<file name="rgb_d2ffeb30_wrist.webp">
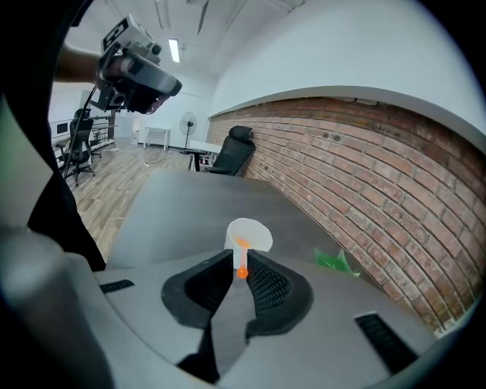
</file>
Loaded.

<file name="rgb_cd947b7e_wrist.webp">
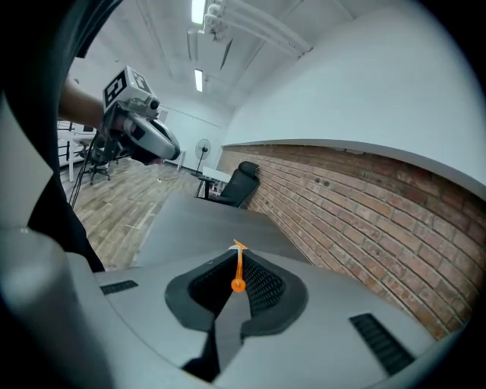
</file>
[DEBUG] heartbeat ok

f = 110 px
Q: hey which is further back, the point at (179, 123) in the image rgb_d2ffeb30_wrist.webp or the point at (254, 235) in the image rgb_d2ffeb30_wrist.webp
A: point at (179, 123) in the image rgb_d2ffeb30_wrist.webp
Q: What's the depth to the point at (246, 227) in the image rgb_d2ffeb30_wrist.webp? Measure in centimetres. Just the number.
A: 27.2
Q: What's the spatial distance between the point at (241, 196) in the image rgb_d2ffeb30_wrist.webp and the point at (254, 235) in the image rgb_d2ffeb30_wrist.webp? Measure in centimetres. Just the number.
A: 30.8
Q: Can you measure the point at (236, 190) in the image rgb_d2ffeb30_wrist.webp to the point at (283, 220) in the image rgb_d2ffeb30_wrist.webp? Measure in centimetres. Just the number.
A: 27.9
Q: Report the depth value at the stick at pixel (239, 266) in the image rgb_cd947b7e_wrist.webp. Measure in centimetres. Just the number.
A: 10.0
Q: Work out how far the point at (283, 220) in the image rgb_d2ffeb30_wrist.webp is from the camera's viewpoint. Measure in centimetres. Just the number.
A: 47.8
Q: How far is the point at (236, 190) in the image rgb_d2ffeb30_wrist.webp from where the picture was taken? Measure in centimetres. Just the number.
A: 60.0
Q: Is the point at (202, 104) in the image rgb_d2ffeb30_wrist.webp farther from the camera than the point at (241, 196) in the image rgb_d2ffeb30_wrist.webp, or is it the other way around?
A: point at (202, 104) in the image rgb_d2ffeb30_wrist.webp
